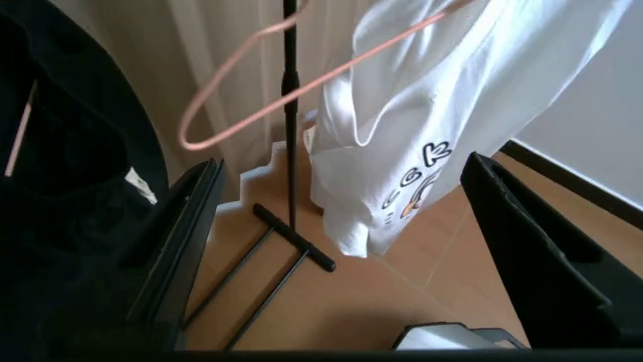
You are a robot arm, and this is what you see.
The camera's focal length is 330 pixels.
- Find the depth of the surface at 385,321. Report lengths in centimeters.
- Approximately 112.8 cm.
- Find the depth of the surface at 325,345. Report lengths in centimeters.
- Approximately 108.0 cm.
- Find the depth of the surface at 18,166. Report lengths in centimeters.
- Approximately 28.7 cm.
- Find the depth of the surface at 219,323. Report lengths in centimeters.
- Approximately 110.0 cm.
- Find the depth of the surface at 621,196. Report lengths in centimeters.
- Approximately 124.3 cm.
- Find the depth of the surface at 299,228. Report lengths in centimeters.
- Approximately 128.7 cm.
